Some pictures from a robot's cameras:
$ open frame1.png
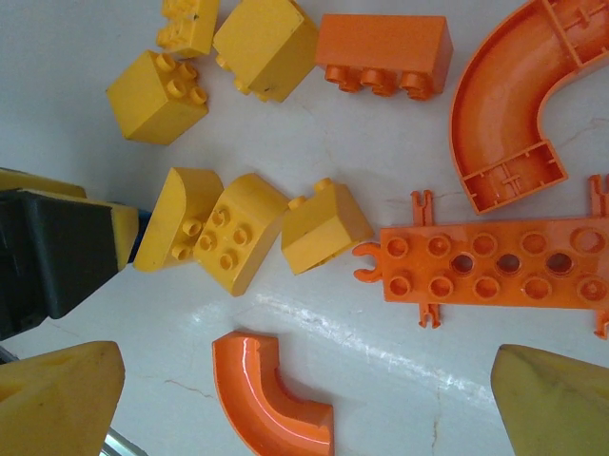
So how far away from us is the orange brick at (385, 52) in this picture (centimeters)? 14
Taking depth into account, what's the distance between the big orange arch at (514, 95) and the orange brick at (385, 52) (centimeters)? 5
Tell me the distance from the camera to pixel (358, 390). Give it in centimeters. 19
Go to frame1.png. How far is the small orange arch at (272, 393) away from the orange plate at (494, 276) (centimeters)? 13
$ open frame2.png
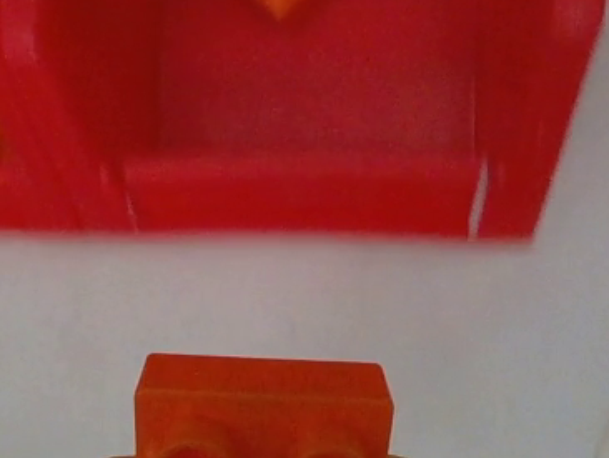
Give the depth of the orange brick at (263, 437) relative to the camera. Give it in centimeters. 8
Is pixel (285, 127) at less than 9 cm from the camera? no
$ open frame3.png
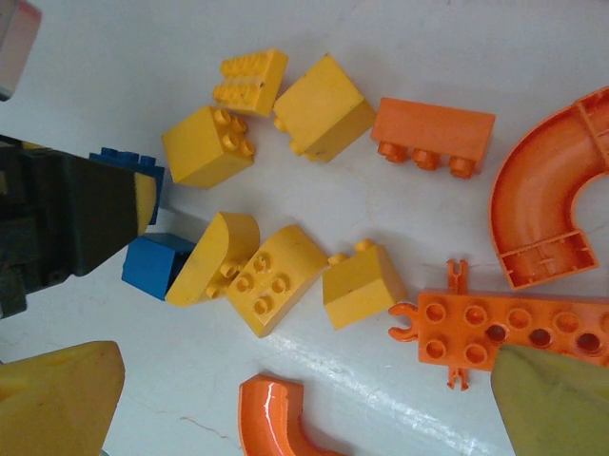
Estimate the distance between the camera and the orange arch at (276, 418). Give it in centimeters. 20
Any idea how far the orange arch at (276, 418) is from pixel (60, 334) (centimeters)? 22
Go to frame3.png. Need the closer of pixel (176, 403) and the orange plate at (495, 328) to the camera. orange plate at (495, 328)
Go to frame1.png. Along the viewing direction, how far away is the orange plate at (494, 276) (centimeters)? 14
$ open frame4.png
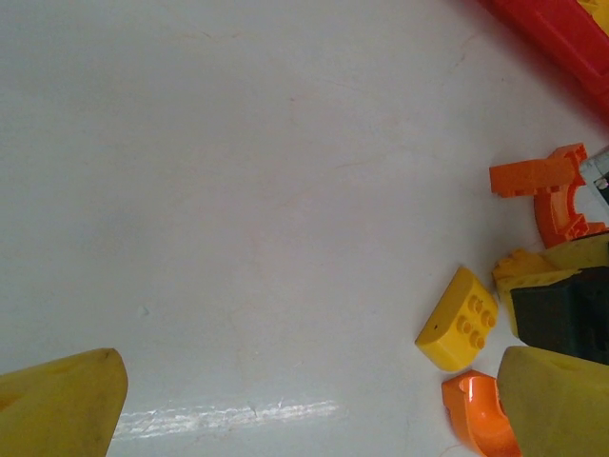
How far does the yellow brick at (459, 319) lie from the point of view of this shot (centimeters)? 23
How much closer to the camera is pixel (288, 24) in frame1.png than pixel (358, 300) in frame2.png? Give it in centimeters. 5
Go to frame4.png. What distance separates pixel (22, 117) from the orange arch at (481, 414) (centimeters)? 30
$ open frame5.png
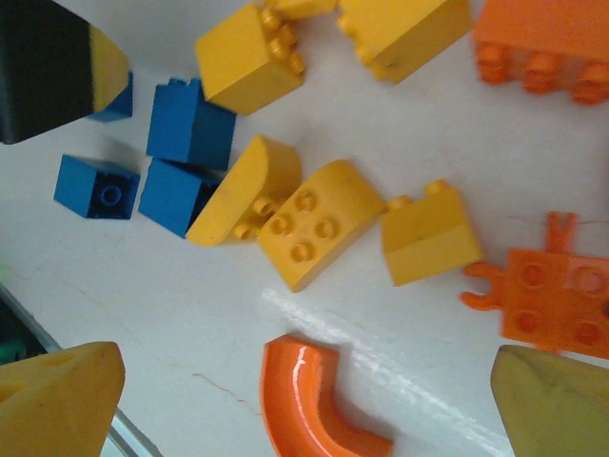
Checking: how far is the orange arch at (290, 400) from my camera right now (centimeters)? 18
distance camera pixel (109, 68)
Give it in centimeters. 16
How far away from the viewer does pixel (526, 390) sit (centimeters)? 8
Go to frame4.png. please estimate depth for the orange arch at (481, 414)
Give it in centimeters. 25
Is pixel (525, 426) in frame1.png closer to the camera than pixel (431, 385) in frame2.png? yes
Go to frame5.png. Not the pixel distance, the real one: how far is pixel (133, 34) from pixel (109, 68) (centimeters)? 11
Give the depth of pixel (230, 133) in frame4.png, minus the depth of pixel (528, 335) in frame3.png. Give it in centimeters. 4
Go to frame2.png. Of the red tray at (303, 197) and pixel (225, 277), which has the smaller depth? red tray at (303, 197)
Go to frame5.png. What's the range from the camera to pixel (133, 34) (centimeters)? 25
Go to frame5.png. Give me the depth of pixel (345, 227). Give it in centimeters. 16
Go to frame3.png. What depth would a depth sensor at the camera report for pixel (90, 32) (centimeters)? 30
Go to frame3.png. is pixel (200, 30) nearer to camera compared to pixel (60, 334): yes
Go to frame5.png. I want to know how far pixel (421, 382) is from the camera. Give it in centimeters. 16
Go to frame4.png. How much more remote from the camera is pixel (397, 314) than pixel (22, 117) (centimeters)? 8
